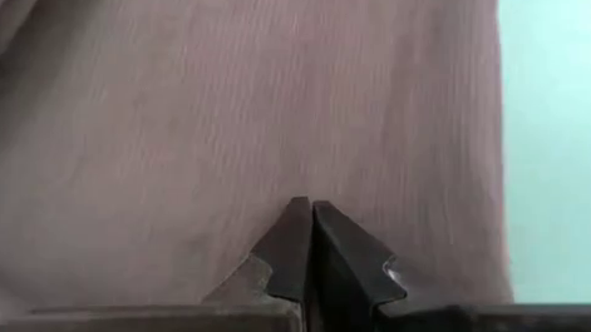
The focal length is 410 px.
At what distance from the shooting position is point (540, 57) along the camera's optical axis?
0.12m

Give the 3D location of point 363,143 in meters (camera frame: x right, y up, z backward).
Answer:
(0.019, 0.007, -0.117)

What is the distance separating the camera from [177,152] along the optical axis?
116mm

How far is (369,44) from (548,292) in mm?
84

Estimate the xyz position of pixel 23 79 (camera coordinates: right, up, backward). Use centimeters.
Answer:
(-8.3, 2.6, -11.8)

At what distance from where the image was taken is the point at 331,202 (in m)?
0.11

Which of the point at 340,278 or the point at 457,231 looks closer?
the point at 340,278

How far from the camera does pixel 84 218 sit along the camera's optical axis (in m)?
0.11

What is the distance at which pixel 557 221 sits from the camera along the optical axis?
0.12 m

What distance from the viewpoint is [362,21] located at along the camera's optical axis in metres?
0.12

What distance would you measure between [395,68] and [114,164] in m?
0.09

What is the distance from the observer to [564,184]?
11.6cm

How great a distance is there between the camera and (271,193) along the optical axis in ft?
0.38

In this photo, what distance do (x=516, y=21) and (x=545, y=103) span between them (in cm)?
2.5

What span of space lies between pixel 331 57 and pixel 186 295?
0.08 meters

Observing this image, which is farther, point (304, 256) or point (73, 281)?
point (73, 281)

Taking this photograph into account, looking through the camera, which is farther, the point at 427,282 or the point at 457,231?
the point at 457,231

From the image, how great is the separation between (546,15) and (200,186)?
113 mm

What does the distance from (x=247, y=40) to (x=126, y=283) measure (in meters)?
0.08

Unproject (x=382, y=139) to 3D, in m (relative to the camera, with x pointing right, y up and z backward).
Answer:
(0.024, 0.008, -0.117)

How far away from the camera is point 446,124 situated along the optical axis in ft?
0.38
